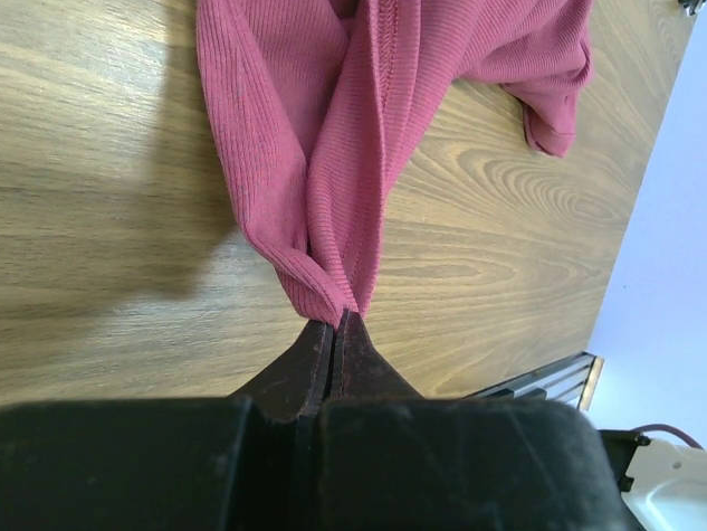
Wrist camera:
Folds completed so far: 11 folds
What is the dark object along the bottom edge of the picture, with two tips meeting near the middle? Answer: A gripper
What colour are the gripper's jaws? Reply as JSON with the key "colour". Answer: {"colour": "black"}
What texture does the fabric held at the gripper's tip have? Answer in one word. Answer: Ribbed
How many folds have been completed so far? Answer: 11 folds
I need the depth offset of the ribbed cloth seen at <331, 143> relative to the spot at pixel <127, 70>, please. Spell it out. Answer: one inch
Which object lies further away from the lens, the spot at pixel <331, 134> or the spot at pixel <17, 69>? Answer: the spot at pixel <331, 134>
